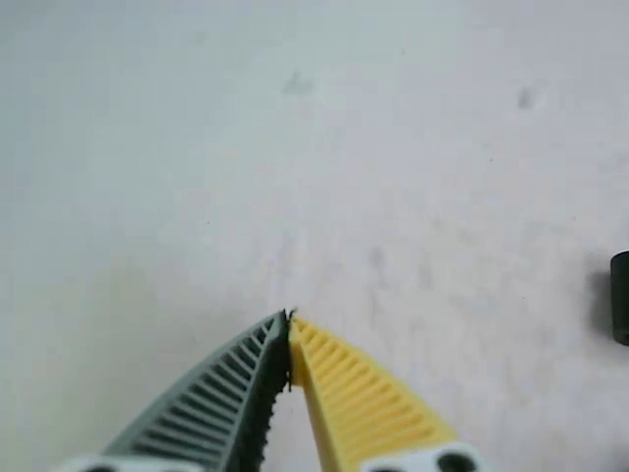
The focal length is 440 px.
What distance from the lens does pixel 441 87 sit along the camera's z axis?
26.2 cm

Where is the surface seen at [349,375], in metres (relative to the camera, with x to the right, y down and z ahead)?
(0.008, 0.032, 0.102)

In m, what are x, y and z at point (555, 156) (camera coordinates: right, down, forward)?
(0.120, -0.041, 0.222)

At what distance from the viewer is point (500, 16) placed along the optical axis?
29.5 cm

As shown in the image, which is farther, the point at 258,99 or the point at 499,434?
the point at 258,99

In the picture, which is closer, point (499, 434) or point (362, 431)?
point (362, 431)

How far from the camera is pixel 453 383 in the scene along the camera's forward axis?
17.0 cm

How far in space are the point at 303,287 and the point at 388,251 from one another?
1.68 inches

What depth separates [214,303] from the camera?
200mm

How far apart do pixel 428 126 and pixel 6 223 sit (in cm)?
23.8

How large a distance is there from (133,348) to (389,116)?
179 mm

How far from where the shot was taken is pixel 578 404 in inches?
6.38

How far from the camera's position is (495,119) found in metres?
0.241

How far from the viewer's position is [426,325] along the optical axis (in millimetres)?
183

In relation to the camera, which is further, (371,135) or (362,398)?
(371,135)

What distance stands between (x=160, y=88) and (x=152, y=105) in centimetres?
1.8

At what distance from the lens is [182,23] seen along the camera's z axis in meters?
0.340

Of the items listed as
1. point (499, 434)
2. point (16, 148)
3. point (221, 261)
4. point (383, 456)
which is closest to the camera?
point (383, 456)

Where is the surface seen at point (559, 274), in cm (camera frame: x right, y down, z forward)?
(10.3, 1.5, 18.9)

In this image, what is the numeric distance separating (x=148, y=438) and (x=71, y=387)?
0.131 metres

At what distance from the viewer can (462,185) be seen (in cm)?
21.9

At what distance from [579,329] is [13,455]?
9.07 inches

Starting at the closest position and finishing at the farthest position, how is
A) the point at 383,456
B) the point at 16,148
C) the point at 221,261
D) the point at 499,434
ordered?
the point at 383,456
the point at 499,434
the point at 221,261
the point at 16,148
